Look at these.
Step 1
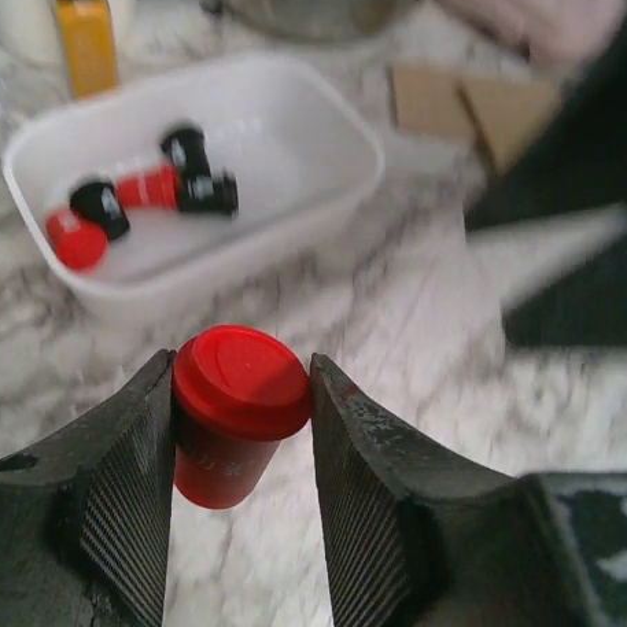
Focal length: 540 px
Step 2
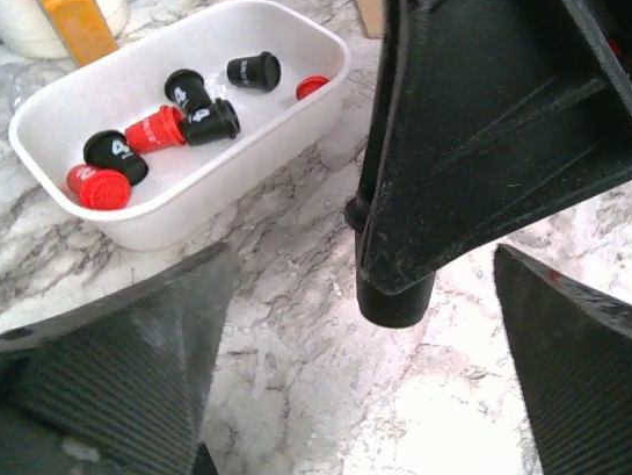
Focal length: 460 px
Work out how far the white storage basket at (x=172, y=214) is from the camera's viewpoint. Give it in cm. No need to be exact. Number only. 30
